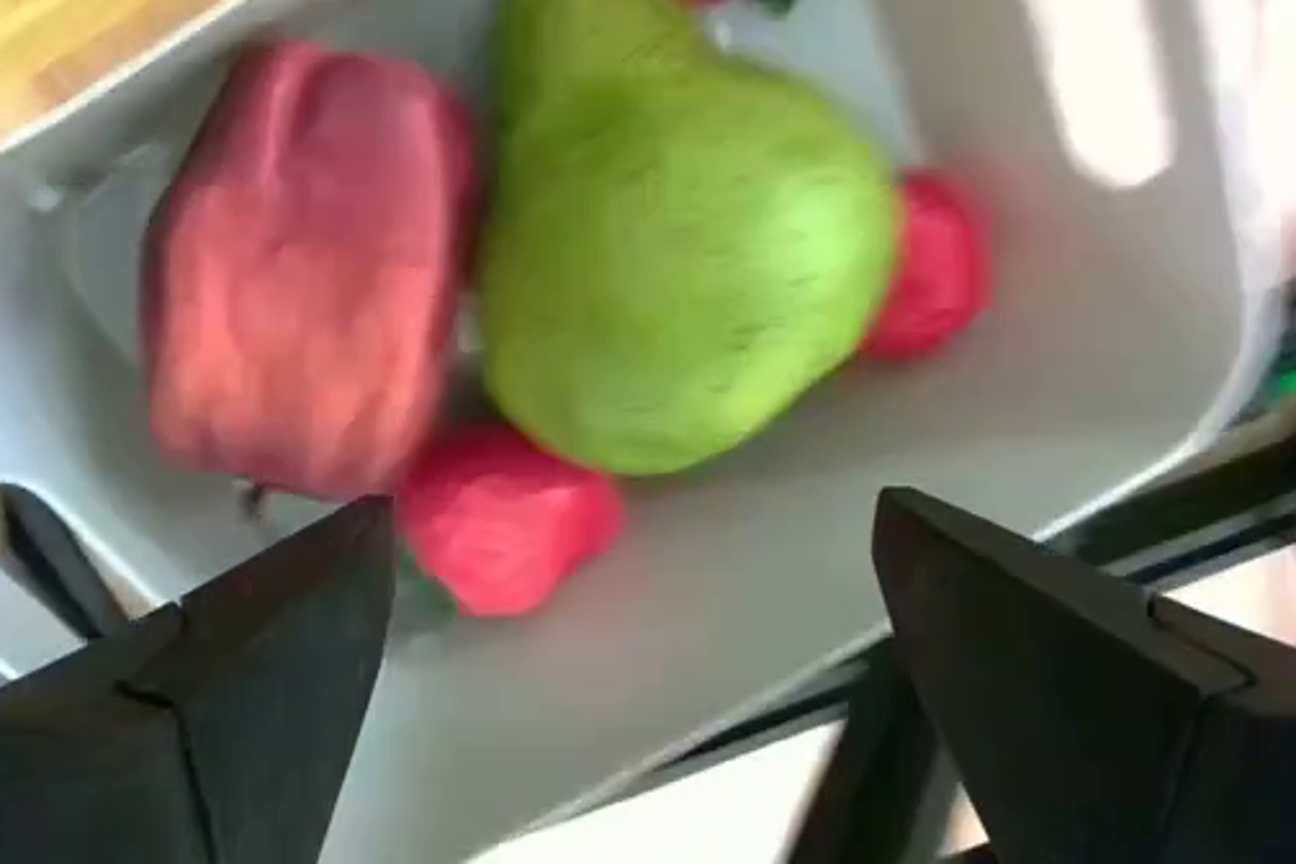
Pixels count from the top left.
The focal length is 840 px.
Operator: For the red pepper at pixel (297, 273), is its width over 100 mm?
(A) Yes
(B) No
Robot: (B)
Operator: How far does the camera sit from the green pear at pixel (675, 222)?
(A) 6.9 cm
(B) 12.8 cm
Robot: (B)
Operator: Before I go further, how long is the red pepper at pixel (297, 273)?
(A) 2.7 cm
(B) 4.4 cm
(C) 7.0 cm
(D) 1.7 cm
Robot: (C)
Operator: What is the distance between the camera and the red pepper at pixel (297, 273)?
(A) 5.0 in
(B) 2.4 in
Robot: (A)
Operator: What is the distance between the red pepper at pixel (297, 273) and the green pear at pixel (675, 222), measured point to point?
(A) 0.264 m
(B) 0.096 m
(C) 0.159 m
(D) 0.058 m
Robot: (D)
